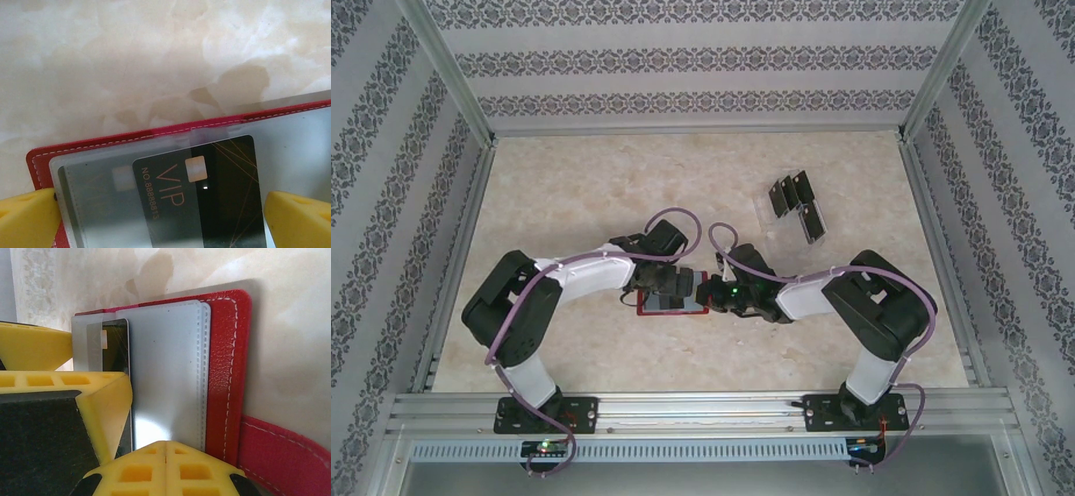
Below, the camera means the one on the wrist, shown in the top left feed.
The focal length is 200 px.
Input: Could you tell me the side and height adjustment to line the gripper up with the black credit card at (207, 196)?
Output: Right 0.8 in, up 0.2 in
Input: Which way must you shift to be aligned with the red wallet at (104, 145): left or right?
[a] left [b] right
Output: [a] left
Input: Would moving the gripper 0.9 in in its pointing direction leave it still before the red wallet at (104, 145)?
[a] No [b] Yes
Output: [a] No
